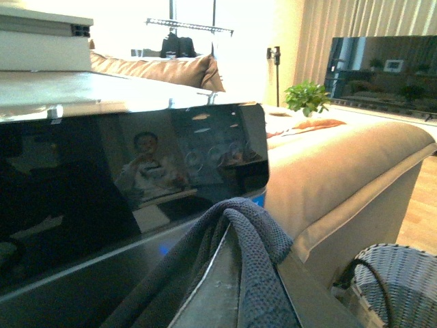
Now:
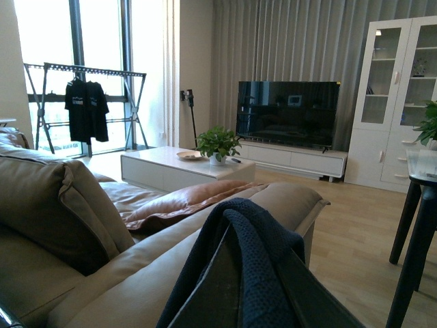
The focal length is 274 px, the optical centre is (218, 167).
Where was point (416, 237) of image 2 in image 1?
out of view
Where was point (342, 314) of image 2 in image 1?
on the gripper
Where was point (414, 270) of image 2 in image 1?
out of view
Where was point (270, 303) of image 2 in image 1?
on the gripper
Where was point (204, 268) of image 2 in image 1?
on the gripper
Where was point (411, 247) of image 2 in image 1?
out of view
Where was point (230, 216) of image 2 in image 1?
on the gripper
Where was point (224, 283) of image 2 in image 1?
on the gripper
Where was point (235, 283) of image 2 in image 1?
on the gripper
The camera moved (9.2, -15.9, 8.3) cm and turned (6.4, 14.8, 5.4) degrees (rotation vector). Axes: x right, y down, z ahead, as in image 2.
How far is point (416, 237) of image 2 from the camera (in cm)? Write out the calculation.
Same point in image 1: out of view, so can't triangulate
Depth by eye ≈ 112.6 cm
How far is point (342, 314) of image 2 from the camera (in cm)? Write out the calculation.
Same point in image 1: it moves with the camera, so can't triangulate
Depth by eye ≈ 5.8 cm
